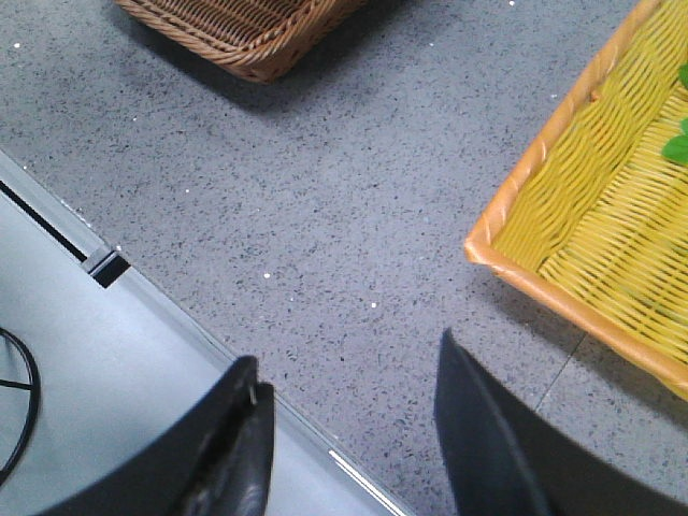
1. How far forward along the gripper's axis does the yellow basket at (584, 226) sit relative to the gripper's fingertips? No need to be exact.
22 centimeters
2. Relative to my gripper, is the yellow basket at (584, 226) on the left or the right?
right
